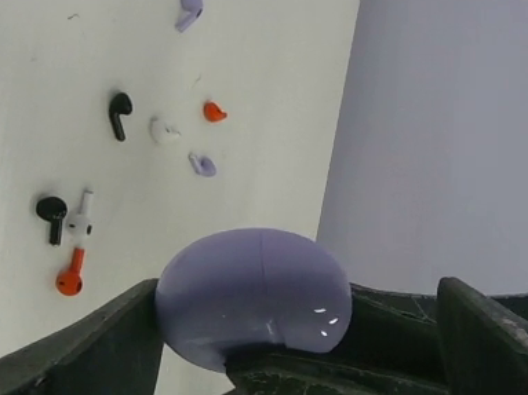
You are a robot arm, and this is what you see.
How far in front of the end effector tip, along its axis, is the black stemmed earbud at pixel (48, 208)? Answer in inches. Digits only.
5.0
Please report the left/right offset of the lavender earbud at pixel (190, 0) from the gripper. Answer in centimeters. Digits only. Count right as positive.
-8.3
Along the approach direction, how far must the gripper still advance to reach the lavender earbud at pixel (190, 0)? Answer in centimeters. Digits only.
30.6
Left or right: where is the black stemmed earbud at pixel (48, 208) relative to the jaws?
left
